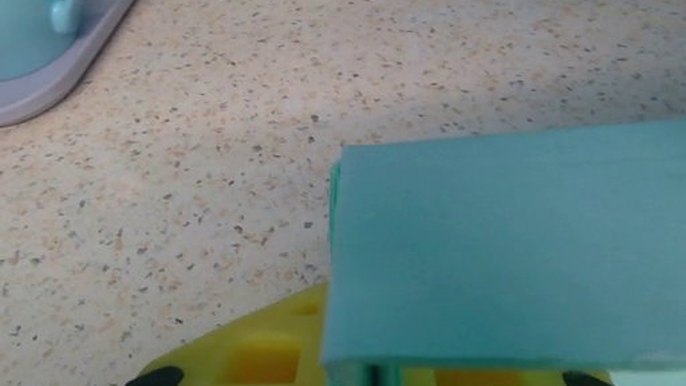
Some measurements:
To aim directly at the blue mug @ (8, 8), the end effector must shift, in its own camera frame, up.
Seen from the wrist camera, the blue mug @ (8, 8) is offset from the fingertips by 17 cm to the left.
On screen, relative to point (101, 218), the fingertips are lower.
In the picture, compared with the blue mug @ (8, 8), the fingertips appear lower.
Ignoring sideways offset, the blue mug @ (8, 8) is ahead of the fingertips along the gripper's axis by 17 cm.
